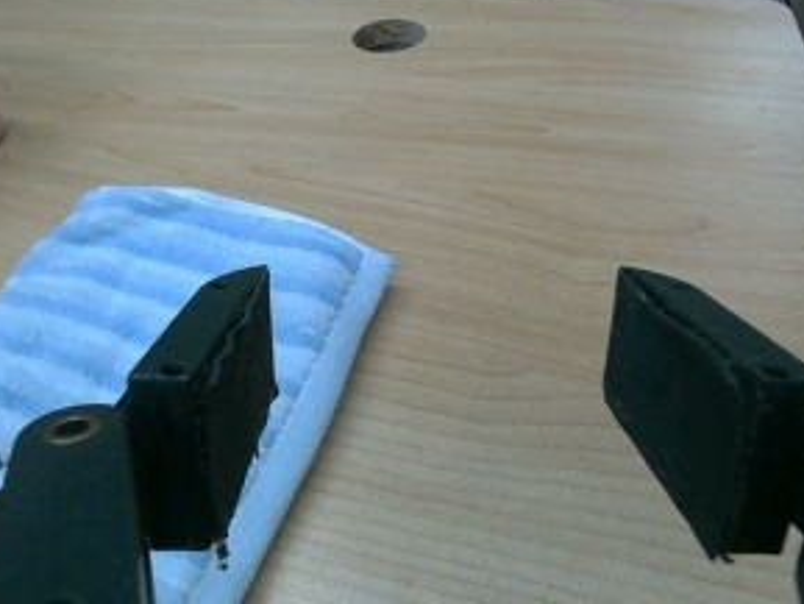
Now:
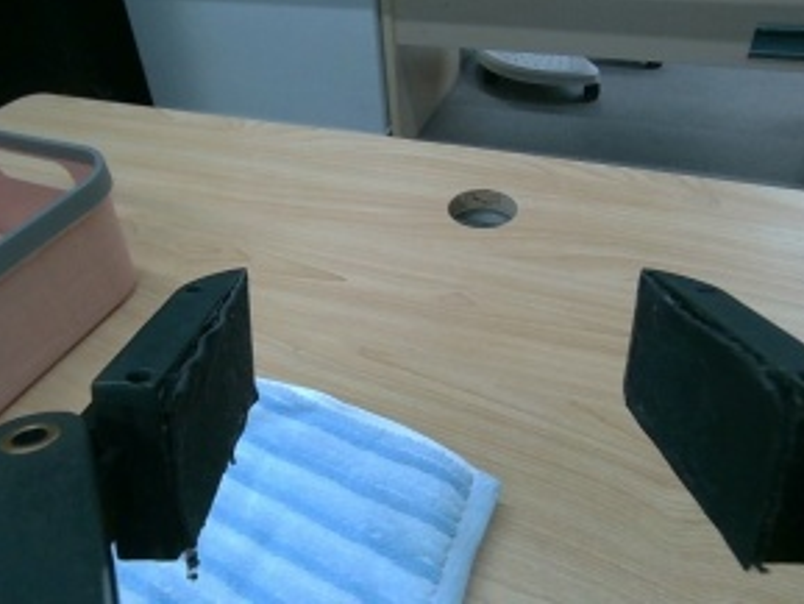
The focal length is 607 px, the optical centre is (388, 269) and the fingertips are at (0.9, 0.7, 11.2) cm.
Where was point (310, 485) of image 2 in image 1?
[185, 281]
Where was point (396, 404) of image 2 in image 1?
[286, 204]
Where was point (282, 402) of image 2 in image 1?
[151, 203]
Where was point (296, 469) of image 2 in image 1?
[169, 267]
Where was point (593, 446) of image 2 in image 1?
[501, 228]
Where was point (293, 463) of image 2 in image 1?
[166, 262]
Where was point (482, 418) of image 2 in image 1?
[382, 214]
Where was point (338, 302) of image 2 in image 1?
[230, 128]
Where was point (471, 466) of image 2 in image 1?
[361, 244]
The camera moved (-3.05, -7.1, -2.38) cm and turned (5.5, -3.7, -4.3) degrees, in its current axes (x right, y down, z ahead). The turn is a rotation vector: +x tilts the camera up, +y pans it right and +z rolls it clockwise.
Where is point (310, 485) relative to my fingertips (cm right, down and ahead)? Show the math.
Same point in image 1: (185, 281)
Lens distortion: small
With the camera's turn undone = (185, 281) rotated by (-5.5, 3.7, 4.3) degrees = (224, 325)
Parallax in y = 325 - 485 = -160 px
Pixels from centre = 325 - 269 = 56 px
Depth = (focal length × move down - pixels from centre × move ahead) / parallax = (607 × (-7.1) - 56 × (-2.38)) / (-160) = (-4309.7 - (-133.28)) / (-160) = -4176.42 / (-160) = 26.1 cm
Right of the camera = (x - centre x) × depth / focal length = (310 - 388) × 26.1 / 607 = -3.4 cm
Down from the camera = (y - centre y) × depth / focal length = (485 - 269) × 26.1 / 607 = 9.3 cm
From the fingertips = (right, down, depth) - fingertips = (-3.4, 9.3, 26.1) - (0.9, 0.7, 11.2) = (-4.3, 8.6, 14.9) cm
Between the fingers? no
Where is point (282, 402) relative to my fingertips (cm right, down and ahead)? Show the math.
Same point in image 1: (151, 203)
Lens distortion: small
With the camera's turn undone = (151, 203) rotated by (-5.5, 3.7, 4.3) degrees = (200, 247)
Parallax in y = 247 - 402 = -155 px
Pixels from centre = 247 - 269 = -22 px
Depth = (focal length × move down - pixels from centre × move ahead) / parallax = (607 × (-7.1) - (-22) × (-2.38)) / (-155) = (-4309.7 - 52.36) / (-155) = -4362.06 / (-155) = 28.1 cm
Right of the camera = (x - centre x) × depth / focal length = (282 - 388) × 28.1 / 607 = -4.9 cm
Down from the camera = (y - centre y) × depth / focal length = (402 - 269) × 28.1 / 607 = 6.2 cm
From the fingertips = (right, down, depth) - fingertips = (-4.9, 6.2, 28.1) - (0.9, 0.7, 11.2) = (-5.8, 5.5, 16.9) cm
Between the fingers? no
